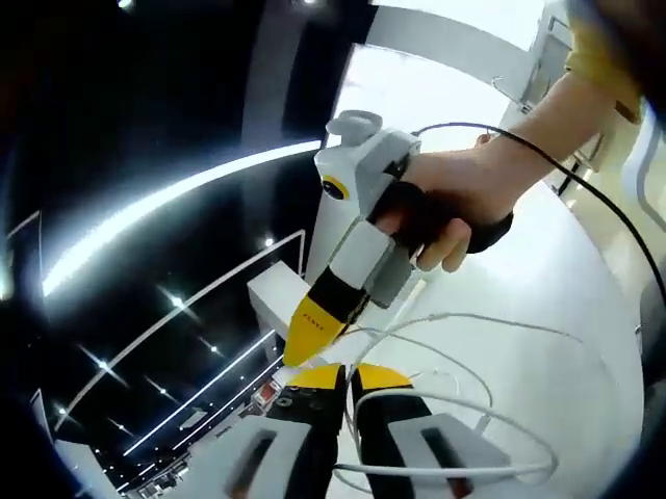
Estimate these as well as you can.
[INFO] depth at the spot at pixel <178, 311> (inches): 91
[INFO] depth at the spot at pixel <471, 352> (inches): 7
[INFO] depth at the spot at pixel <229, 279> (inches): 115
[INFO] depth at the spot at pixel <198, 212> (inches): 77
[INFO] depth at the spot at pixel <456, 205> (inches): 5
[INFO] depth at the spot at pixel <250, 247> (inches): 113
